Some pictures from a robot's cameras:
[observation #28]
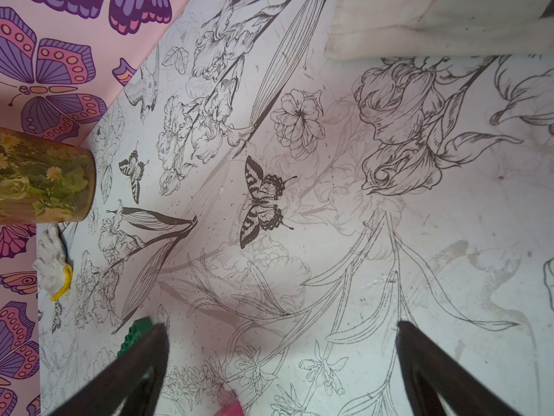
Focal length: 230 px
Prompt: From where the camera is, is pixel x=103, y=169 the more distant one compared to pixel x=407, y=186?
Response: Yes.

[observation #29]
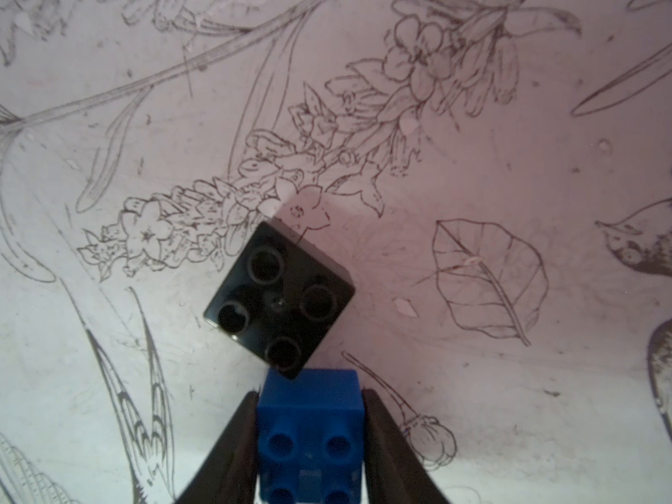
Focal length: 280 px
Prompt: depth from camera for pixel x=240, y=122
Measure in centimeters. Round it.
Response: 9 cm.

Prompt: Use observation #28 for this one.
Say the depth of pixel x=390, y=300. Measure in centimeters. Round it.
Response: It's roughly 17 cm from the lens.

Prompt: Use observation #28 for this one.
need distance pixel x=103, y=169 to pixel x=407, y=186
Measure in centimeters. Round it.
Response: About 51 cm apart.

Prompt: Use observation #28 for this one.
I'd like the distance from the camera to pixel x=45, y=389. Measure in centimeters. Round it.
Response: Pixel x=45, y=389 sits about 56 cm away.

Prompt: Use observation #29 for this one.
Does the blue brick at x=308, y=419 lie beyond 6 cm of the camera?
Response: Yes.

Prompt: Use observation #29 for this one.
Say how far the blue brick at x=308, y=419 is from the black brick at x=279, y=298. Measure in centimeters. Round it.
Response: ~4 cm

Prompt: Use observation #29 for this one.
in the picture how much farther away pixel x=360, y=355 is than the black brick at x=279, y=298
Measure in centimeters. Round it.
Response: 3 cm more distance.

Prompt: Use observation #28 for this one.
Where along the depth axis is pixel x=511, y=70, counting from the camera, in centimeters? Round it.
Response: Its depth is about 14 cm.

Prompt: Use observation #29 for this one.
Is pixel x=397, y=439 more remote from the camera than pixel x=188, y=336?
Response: No.

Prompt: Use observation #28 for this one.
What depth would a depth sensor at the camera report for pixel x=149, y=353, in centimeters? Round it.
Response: 8 cm.

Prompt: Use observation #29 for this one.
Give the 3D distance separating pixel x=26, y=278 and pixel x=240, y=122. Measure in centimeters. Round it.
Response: I'd say 9 cm.

